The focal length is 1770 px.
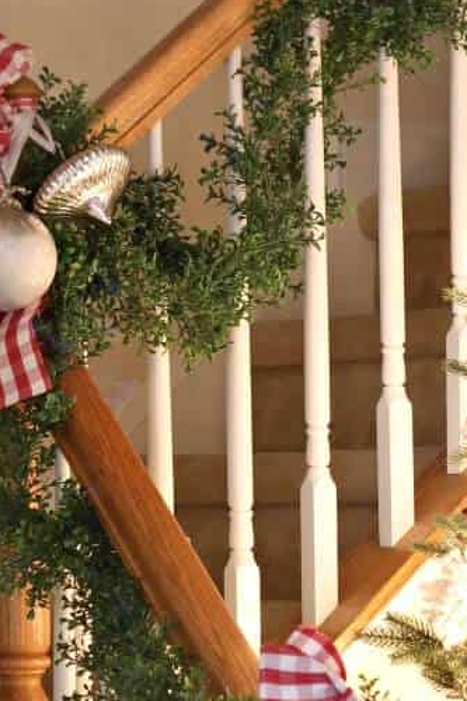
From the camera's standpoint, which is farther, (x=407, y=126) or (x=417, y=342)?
(x=407, y=126)

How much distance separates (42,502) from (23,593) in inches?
17.0

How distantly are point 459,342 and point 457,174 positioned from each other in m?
0.24

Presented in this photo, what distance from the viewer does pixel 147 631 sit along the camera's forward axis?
1.81 meters

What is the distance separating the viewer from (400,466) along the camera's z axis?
241 centimetres

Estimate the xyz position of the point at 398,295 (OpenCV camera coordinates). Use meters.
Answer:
(0.22, -0.07, 2.39)

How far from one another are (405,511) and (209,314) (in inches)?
18.7

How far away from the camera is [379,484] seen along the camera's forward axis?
7.92 feet

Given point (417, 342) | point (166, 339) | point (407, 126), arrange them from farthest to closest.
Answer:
point (407, 126) > point (417, 342) > point (166, 339)

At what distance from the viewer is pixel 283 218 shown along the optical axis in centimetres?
221

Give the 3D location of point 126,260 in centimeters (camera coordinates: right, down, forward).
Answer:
(-12, -10, 204)

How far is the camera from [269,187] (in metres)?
2.24

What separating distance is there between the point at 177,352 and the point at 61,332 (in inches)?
48.0

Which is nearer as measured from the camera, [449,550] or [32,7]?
[449,550]

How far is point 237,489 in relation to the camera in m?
2.32

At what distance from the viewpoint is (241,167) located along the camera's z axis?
7.31 feet

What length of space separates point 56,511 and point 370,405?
1.19 metres

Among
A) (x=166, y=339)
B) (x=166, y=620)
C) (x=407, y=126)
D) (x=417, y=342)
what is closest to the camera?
(x=166, y=620)

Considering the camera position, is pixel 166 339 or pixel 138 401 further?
pixel 138 401

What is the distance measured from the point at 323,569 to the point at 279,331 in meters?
1.05

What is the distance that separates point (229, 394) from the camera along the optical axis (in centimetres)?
234

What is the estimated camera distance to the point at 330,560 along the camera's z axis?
7.72ft

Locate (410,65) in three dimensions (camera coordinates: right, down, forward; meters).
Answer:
(0.24, -0.38, 2.38)
